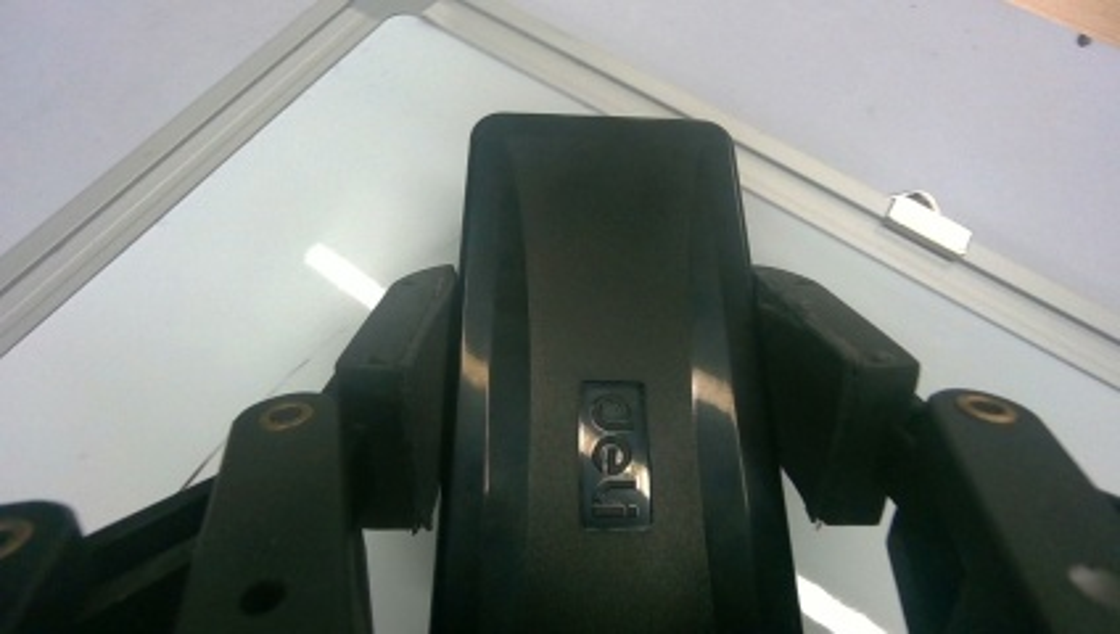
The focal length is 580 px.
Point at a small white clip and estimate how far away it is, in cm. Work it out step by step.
Location: (928, 223)
Edge pixels: (893, 199), (967, 245)
Apparent size = √((967 - 893)² + (245 - 199)²) = 87 px
Actual size ≈ 2.0 cm
Distance from the camera = focal length × actual size / apparent size = 580 × 2.0 / 87 = 13.3 cm
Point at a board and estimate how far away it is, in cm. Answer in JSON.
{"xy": [199, 294], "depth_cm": 12.2}
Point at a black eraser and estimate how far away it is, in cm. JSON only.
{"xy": [608, 265], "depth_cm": 8.7}
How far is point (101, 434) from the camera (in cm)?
11.0
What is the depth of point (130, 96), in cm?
15.2
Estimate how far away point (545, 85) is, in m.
0.147
